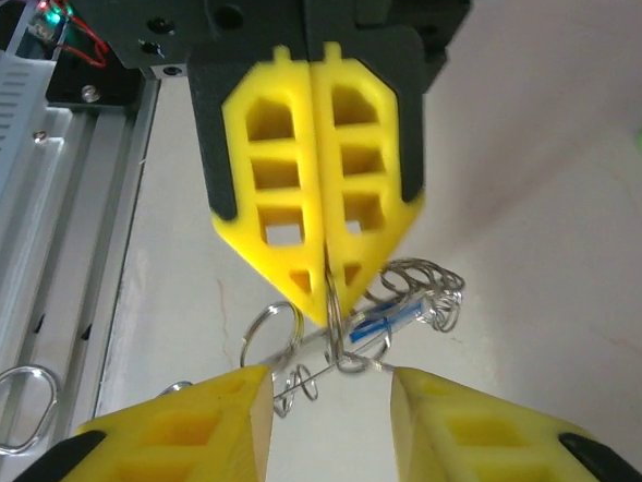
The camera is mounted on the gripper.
(1) What's the distance to the point at (x=273, y=480) from the camera position (cm)?
Solution: Around 24.6 centimeters
(2) How far is the point at (x=282, y=77) located from the point at (x=407, y=478) (cm)?
Solution: Around 8.3 centimeters
(3) Estimate how far the point at (x=101, y=239) lies from the point at (x=153, y=358) in the physical scene. Answer in cm.
Solution: Around 9.4 centimeters
(4) Tell me the distance from the camera to the point at (x=407, y=396). Answer in cm.
Solution: Around 7.8 centimeters
(5) Is the point at (x=282, y=77) located more distant from the camera compared to the point at (x=310, y=414)? Return a boolean.
Solution: False
